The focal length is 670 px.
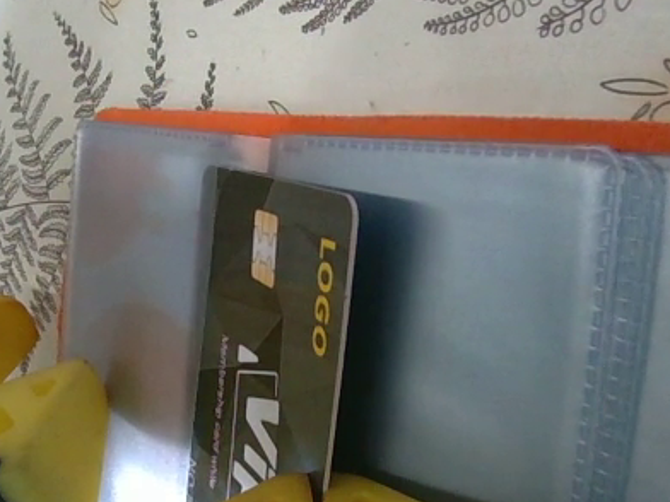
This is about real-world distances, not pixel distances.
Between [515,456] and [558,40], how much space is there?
2.14 inches

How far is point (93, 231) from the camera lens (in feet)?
0.502

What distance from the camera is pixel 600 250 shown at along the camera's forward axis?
0.074 metres

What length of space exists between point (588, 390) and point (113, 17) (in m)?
0.135

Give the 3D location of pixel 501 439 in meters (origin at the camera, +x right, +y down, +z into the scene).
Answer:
(0.020, 0.023, 0.082)

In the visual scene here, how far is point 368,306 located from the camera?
96mm

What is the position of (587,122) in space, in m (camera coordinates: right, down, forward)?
(0.032, -0.017, 0.087)

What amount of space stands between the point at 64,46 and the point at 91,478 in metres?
0.109

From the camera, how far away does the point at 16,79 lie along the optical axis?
0.189m

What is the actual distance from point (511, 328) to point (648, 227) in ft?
0.063

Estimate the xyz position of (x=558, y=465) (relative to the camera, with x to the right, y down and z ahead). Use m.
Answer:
(0.026, 0.025, 0.078)

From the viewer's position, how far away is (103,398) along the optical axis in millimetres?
144

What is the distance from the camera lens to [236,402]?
0.109m

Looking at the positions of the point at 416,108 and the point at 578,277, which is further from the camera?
the point at 416,108

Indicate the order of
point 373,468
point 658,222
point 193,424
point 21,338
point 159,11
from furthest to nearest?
point 21,338 → point 159,11 → point 193,424 → point 373,468 → point 658,222

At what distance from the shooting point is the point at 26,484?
111 millimetres

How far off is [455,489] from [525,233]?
0.113 ft

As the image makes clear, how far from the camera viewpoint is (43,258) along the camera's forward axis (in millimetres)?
177

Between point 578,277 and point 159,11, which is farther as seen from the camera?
point 159,11

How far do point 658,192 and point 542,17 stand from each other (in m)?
0.033

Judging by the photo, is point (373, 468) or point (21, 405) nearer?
point (373, 468)

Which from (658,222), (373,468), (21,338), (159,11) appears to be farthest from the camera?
(21,338)

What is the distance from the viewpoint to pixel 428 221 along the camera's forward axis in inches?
3.49
